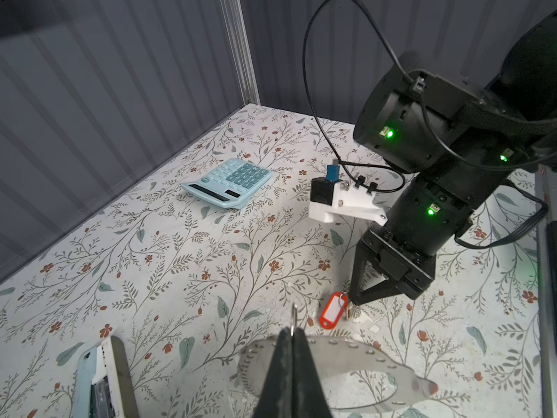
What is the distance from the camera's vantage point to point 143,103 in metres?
0.547

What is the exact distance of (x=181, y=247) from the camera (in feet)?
1.349

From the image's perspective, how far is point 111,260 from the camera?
0.418m

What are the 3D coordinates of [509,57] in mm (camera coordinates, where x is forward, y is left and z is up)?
(163, -170, 104)

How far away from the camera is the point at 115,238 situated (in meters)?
0.450

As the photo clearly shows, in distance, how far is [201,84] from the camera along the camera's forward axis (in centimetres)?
64.8

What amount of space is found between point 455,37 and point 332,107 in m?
0.296

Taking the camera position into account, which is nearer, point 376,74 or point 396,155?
point 396,155

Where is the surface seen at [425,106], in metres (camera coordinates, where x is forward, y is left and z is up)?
(0.160, -0.104, 0.067)

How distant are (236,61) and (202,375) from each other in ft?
2.420

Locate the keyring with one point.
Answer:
(334,311)

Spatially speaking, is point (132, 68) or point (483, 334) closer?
point (483, 334)

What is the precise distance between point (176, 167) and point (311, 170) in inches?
12.73

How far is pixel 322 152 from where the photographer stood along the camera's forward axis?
0.528 meters

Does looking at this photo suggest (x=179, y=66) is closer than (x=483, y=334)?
No

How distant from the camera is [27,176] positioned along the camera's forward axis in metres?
0.434

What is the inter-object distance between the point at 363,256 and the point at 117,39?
1.920 feet

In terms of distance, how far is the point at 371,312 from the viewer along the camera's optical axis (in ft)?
0.961
